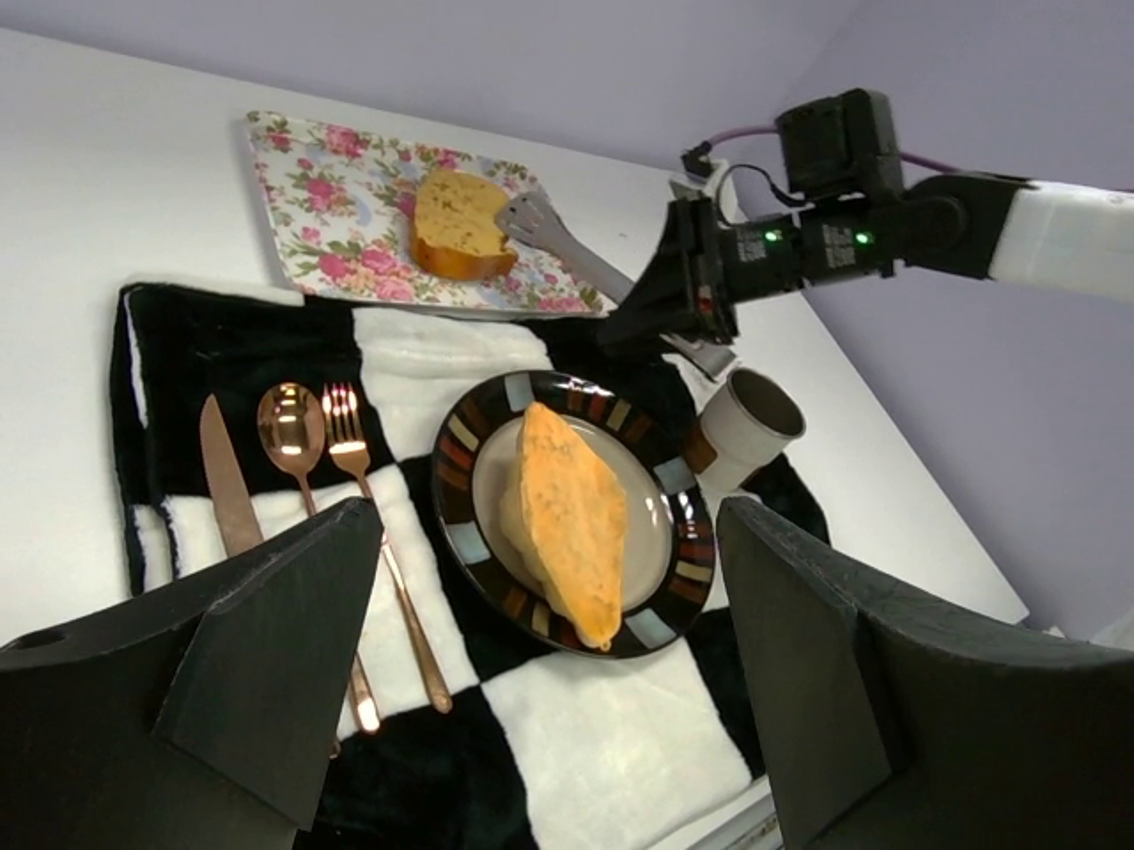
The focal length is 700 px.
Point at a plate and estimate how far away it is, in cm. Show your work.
Location: (670, 548)
Edge pixels: (506, 373), (638, 654)
Size in pixels = √((638 − 506)² + (654 − 373)²) = 310 px
True size ≈ 21.6 cm
Distance from the camera = focal length × true size / size in pixels = 700 × 21.6 / 310 = 48.8 cm
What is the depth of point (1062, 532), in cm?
73.8
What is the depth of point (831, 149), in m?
0.436
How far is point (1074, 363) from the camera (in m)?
0.716
